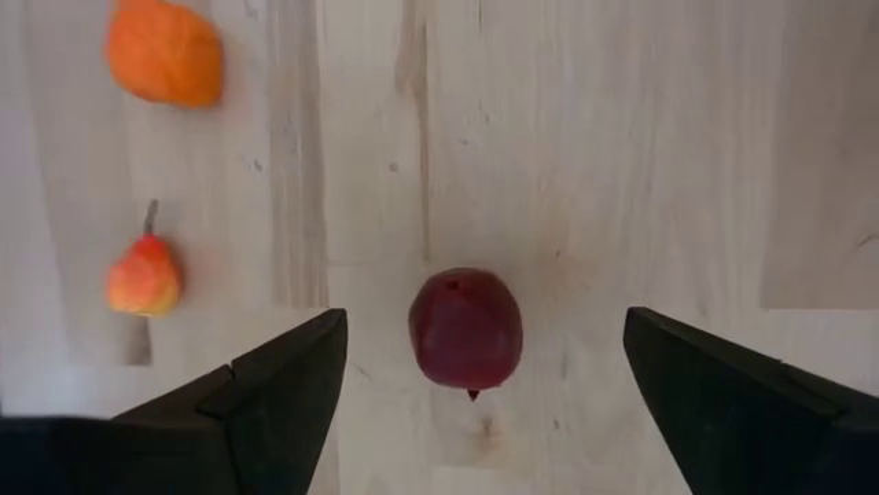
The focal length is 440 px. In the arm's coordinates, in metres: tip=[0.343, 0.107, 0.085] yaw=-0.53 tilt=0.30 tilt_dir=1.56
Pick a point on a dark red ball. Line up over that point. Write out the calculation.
Dark red ball: pixel (464, 327)
Spot straight below the gripper: (494, 281)
Offset right in the picture ≈ -0.009 m
Offset up in the picture ≈ -0.014 m
Picture right, in the arm's axes = (cos(yaw), sin(yaw)) = (cos(-0.53), sin(-0.53)) = (0.863, -0.506)
Picture up, in the arm's axes = (-sin(yaw), cos(yaw)) = (0.506, 0.863)
Move = offset right × picture right + offset up × picture up = -0.009 × (0.863, -0.506) + (-0.014) × (0.506, 0.863) = (-0.015, -0.008) m
Goal = tip + move = (0.343, 0.107) + (-0.015, -0.008) = (0.328, 0.099) m
Length of the move = √((-0.015)² + (-0.008)²) = 0.017 m
Lined up already (within 0.02 m)? 0.017 < 0.02, so yes
